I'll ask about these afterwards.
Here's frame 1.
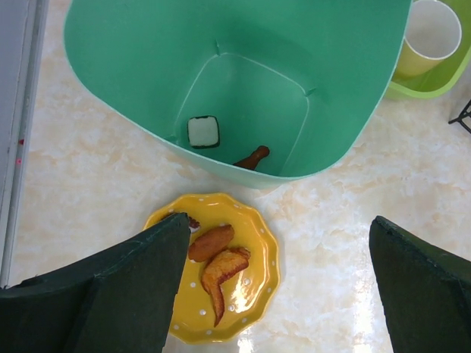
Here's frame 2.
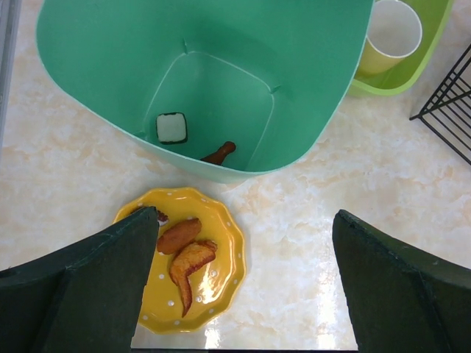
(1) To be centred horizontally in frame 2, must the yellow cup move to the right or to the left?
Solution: left
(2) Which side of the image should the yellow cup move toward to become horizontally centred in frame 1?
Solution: left
